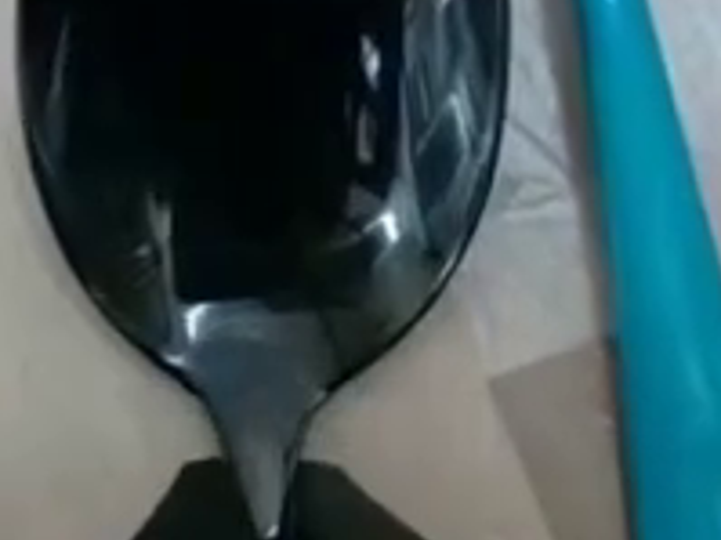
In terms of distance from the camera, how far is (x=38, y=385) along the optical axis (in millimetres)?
95

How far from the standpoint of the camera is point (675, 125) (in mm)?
99

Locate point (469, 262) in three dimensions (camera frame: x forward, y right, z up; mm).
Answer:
(99, 8, 0)

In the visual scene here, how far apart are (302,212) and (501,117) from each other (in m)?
0.017

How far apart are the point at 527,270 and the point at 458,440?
1.5 centimetres

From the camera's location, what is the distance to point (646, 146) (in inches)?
3.84

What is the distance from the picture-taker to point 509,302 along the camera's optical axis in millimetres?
99

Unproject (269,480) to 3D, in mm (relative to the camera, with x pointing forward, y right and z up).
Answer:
(93, -7, -17)

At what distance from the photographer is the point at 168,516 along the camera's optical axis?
0.298ft

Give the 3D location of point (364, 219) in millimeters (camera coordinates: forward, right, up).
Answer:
(95, 0, 4)

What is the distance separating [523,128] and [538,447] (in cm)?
2.6

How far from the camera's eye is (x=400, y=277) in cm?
9.5

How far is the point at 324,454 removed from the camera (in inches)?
3.87

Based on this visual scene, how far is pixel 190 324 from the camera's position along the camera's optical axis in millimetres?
93

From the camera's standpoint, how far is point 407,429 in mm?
99
